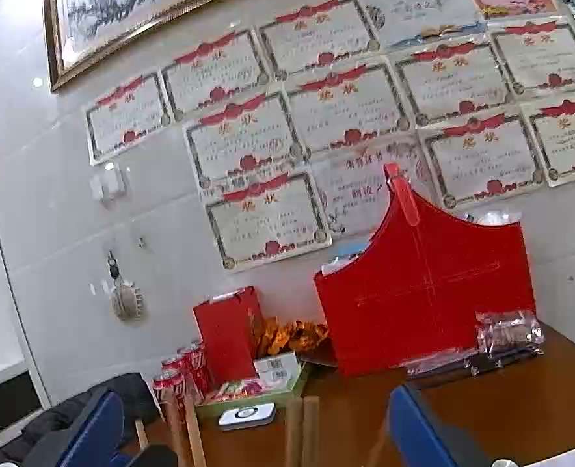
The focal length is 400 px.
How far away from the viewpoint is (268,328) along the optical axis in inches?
36.01

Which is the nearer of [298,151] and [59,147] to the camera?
[298,151]

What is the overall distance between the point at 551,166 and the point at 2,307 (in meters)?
1.730

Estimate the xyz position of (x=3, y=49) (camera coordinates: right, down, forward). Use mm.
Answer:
(-1055, -754, 1136)

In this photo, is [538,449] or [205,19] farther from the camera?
[205,19]

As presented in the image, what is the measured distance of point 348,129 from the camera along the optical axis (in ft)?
2.964

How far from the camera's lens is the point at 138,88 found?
1.015 meters

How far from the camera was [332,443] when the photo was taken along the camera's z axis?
1.623ft

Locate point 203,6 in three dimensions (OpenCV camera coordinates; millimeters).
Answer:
(-212, -625, 953)

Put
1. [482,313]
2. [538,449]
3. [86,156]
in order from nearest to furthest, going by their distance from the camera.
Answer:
[538,449] → [482,313] → [86,156]

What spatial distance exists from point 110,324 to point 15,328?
1.450 ft

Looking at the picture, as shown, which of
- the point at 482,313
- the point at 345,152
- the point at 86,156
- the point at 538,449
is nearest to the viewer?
the point at 538,449

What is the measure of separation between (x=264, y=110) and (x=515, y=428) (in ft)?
2.741

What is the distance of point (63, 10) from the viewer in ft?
3.462

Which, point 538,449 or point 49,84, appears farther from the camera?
point 49,84

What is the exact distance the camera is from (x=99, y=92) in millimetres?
1043

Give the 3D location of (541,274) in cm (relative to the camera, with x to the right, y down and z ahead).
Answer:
(60.7, 7.8, 81.4)

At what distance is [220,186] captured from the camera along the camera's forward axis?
97.5cm

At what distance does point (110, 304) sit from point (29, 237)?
39.8cm

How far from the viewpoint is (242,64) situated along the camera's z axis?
94.9cm

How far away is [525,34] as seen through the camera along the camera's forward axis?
79.2 centimetres

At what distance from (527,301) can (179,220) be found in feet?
2.706

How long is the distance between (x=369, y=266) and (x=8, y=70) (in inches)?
55.57
